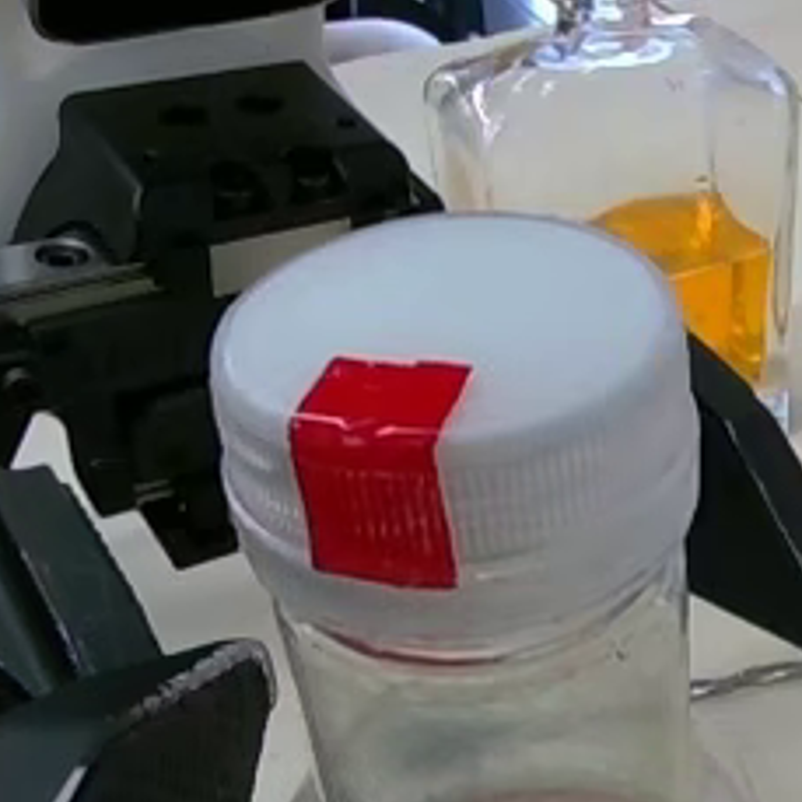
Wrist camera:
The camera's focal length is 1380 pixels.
Before I pick it up, is the white cap wider than 10 mm? Write 1 for yes and 0 for no. 1
Depth to the white cap, please. Use mm. 96 mm.
